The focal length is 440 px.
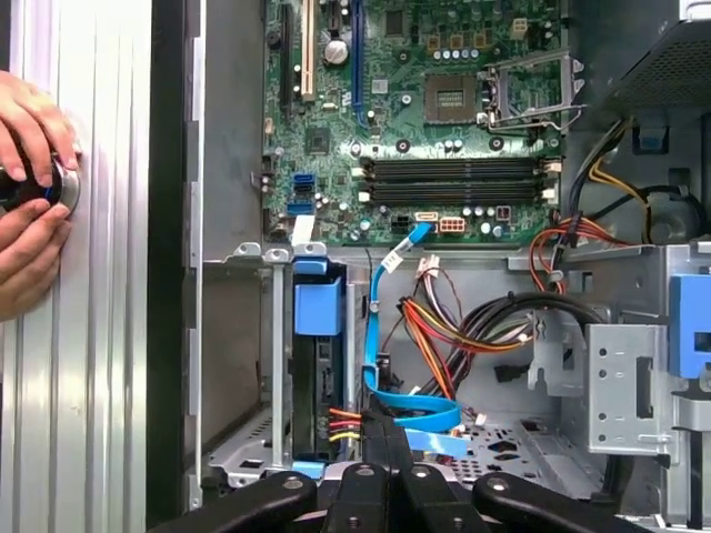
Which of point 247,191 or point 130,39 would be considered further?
point 130,39

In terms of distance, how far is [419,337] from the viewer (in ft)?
1.028

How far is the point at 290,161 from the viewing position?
15.11 inches

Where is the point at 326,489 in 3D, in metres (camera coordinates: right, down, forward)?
(-0.008, 0.055, 0.111)

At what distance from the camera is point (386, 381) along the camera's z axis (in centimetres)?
35.3

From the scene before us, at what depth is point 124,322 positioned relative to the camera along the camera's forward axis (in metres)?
0.427

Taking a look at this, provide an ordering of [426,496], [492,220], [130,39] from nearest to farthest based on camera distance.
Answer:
[426,496]
[492,220]
[130,39]

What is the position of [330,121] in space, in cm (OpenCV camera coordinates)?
(-2.2, -13.1, 38.2)

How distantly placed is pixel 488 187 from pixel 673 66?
0.139 meters

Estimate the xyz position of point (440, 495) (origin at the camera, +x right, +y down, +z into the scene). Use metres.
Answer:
(0.020, 0.052, 0.102)

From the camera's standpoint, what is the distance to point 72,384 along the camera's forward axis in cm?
43.0

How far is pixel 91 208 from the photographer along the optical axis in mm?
432

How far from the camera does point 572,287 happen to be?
0.329m

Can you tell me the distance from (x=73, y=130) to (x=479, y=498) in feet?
1.610

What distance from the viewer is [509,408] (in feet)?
1.225

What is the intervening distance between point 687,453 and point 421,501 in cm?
17.9

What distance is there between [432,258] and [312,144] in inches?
5.62

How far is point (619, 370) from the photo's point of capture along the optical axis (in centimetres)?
20.8

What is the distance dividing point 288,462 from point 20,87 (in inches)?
15.61

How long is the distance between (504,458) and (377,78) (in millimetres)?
318

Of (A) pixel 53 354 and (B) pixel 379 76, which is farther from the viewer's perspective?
(A) pixel 53 354

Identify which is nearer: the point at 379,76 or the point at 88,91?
the point at 379,76

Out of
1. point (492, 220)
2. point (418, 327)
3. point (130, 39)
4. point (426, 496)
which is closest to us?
point (426, 496)
